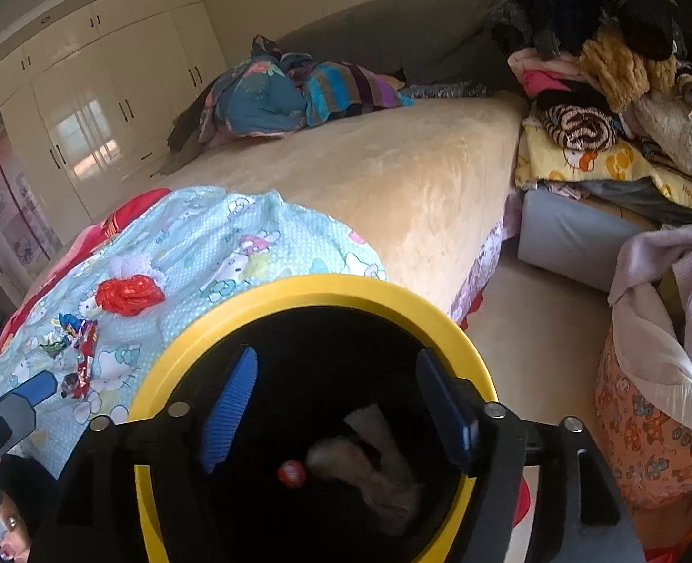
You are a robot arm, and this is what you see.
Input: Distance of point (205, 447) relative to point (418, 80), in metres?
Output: As the crow flies, point (418, 80) to point (205, 447) is 1.570 metres.
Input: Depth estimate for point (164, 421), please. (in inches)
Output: Relative to the camera, point (164, 421) sits at a depth of 2.6 inches.
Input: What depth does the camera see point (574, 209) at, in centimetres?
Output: In this image, the depth of point (574, 209) is roughly 56.9 centimetres.
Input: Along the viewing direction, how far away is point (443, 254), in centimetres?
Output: The camera is separated from point (443, 254) by 49.6 centimetres.
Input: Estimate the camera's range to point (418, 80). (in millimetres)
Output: The depth of point (418, 80) is 1169 millimetres.
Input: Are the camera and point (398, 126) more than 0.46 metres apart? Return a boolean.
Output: True
